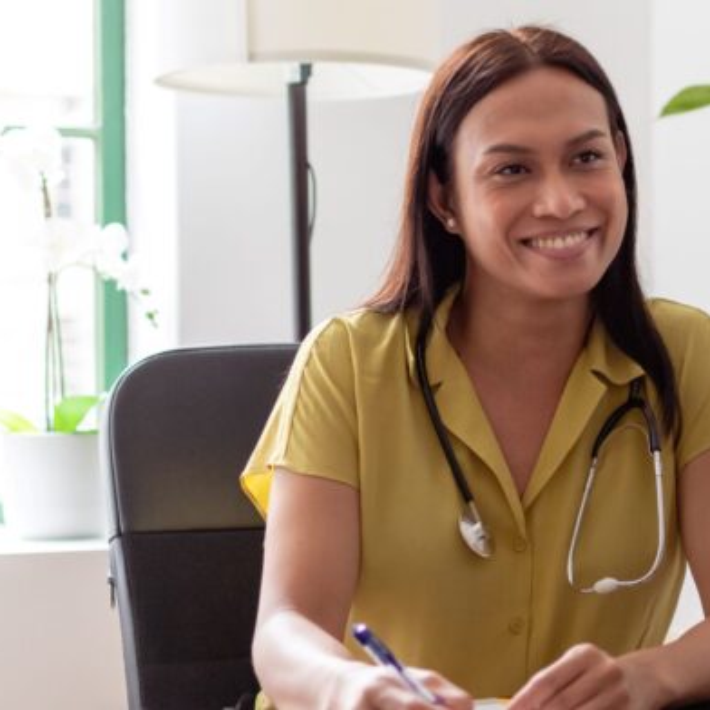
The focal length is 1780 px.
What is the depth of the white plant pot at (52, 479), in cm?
299.2
